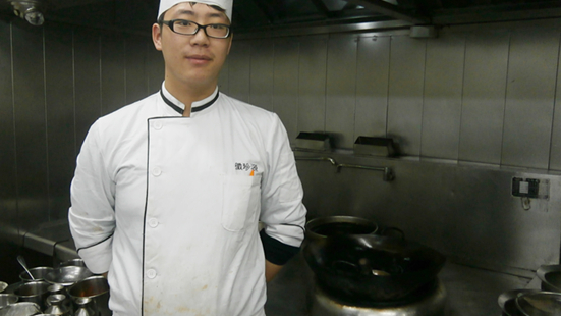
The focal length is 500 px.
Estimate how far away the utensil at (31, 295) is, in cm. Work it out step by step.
Edge pixels: (13, 291), (50, 291)
Real span ≈ 12.2 cm
Apparent span = 50 − 13 = 37 px
Distance = focal length × real span ÷ apparent span = 500 × 12.2 ÷ 37 = 164.9 cm
